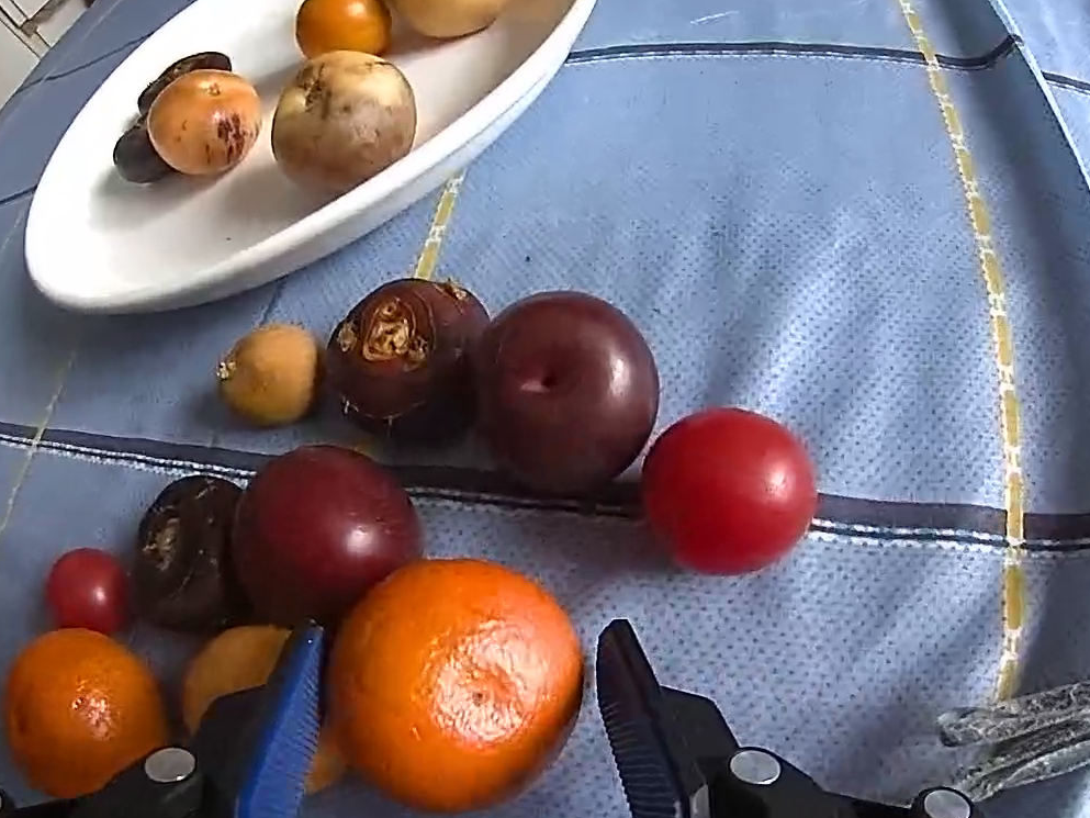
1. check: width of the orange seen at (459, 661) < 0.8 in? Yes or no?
no
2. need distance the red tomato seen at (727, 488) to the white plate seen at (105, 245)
9.7 in
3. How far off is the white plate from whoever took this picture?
9.3 in
